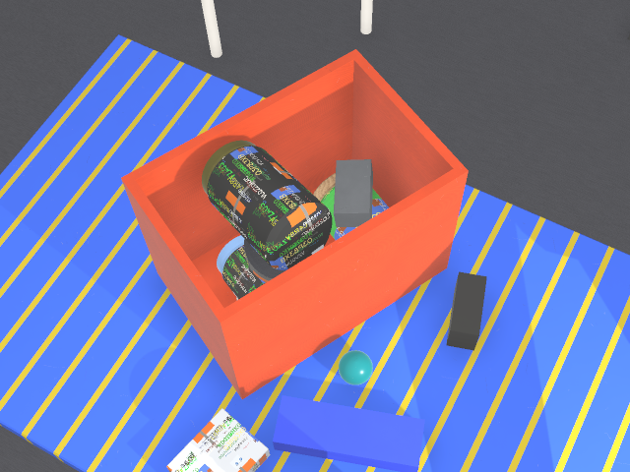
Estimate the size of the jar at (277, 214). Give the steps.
True size: about 15.4 cm
Edges: (215, 152), (314, 252)
Size in pixels = sqrt((314 - 215)^2 + (252 - 152)^2) = 141 px
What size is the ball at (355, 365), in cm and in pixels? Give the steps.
True size: about 3.9 cm
Edges: (355, 350), (355, 384)
Size in pixels = 384 - 350 = 34 px
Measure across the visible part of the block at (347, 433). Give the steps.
True size: about 16.0 cm
Edges: (276, 422), (420, 446)
Size in pixels = sqrt((420 - 276)^2 + (446 - 422)^2) = 146 px
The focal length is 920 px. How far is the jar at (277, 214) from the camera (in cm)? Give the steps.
Distance from the camera = focal length * true size / size in pixels = 920 * 15.4 / 141 = 100.5 cm
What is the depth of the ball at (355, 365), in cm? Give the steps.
Distance from the camera = focal length * true size / size in pixels = 920 * 3.9 / 34 = 105.5 cm
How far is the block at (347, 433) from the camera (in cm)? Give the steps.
Distance from the camera = focal length * true size / size in pixels = 920 * 16.0 / 146 = 100.8 cm
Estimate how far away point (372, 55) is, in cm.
227.0
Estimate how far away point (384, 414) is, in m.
1.017
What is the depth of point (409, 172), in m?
1.053
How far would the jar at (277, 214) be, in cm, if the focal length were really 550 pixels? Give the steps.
Distance from the camera = focal length * true size / size in pixels = 550 * 15.4 / 141 = 60.1 cm
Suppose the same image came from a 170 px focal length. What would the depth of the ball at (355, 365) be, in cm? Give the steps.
Distance from the camera = focal length * true size / size in pixels = 170 * 3.9 / 34 = 19.5 cm
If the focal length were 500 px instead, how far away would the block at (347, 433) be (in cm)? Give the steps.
Distance from the camera = focal length * true size / size in pixels = 500 * 16.0 / 146 = 54.8 cm
